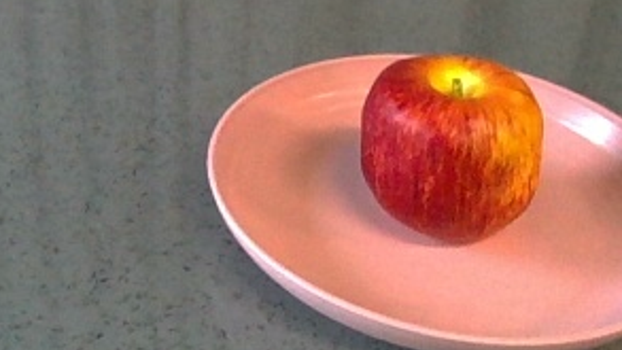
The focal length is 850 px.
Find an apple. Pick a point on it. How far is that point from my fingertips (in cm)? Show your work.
Where the fingertips would meet: at (290, 275), depth ≈ 10.2 cm
Apple: at (451, 121), depth ≈ 30.6 cm
Forward = object depth − fingertip depth = 30.6 − 10.2 = 20.4 cm
Right of the fingertips ≈ 7.6 cm
Down from the fingertips ≈ -1.2 cm
Distance = √(forward² + right² + down²) = √(20.4² + 7.6² + (-1.2)²) = 21.8 cm
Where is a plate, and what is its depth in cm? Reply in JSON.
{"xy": [567, 281], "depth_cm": 31.9}
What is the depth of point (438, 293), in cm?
31.1
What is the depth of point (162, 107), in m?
0.434
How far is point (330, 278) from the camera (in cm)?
31.5
